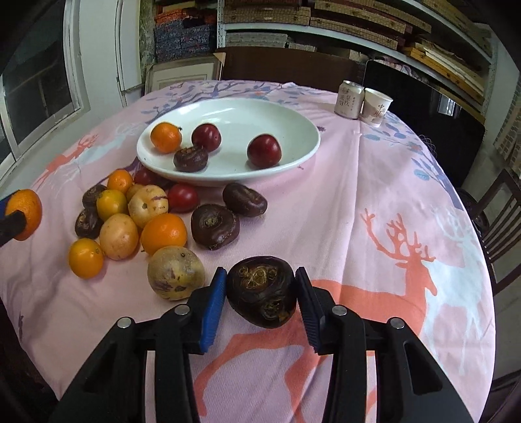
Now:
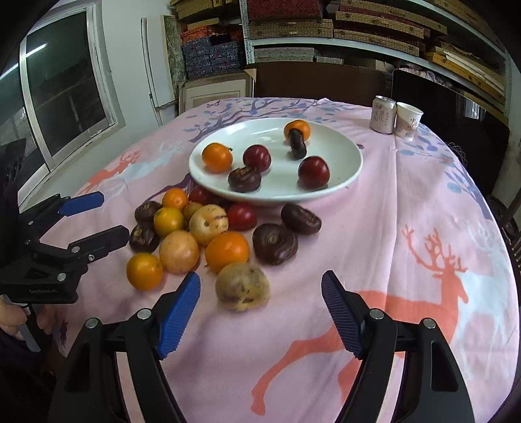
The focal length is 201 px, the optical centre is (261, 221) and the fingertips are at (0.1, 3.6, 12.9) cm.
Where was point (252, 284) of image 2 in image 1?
[183, 270]
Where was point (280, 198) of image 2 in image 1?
[223, 177]
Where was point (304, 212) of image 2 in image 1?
[248, 192]
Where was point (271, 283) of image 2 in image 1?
[207, 269]
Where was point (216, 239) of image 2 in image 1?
[151, 222]
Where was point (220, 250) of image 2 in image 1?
[154, 233]
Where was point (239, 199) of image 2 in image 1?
[181, 179]
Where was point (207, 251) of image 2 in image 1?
[143, 234]
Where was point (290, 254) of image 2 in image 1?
[230, 238]
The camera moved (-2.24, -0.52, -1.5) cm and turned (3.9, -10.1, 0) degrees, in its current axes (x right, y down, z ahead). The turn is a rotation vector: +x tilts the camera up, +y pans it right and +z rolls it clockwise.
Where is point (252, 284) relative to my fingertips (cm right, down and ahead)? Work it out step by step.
In image 1: (183, 270)
Lens distortion: too large to triangulate
Depth ≈ 13.7 cm
Right of the camera = (x − centre x) × depth / focal length = (252 − 261) × 13.7 / 201 = -0.6 cm
Down from the camera = (y − centre y) × depth / focal length = (284 − 221) × 13.7 / 201 = 4.3 cm
From the fingertips = (right, down, depth) − fingertips = (-0.6, 4.3, 13.7) − (0.1, 3.6, 12.9) = (-0.7, 0.7, 0.8) cm
Between the fingers? maybe
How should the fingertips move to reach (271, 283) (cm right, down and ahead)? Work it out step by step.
In image 1: (207, 269)
Lens distortion: small
Without the rotation = (207, 269) rotated by (-3.9, 10.1, 0) degrees = (243, 282)
Shift in x = 243 − 271 = -28 px
Pixels from centre = 243 − 261 = -18 px
Depth = (focal length × move right − pixels from centre × move ahead) / shift = (201 × (-2.24) − (-18) × (-1.5)) / (-28) = (-450.24 − 27) / (-28) = -477.24 / (-28) = 17.0 cm
Right of the camera ≈ 0.8 cm
Down from the camera ≈ 5.4 cm
From the fingertips = (right, down, depth) − fingertips = (0.8, 5.4, 17.0) − (0.1, 3.6, 12.9) = (0.7, 1.8, 4.1) cm
Between the fingers? no
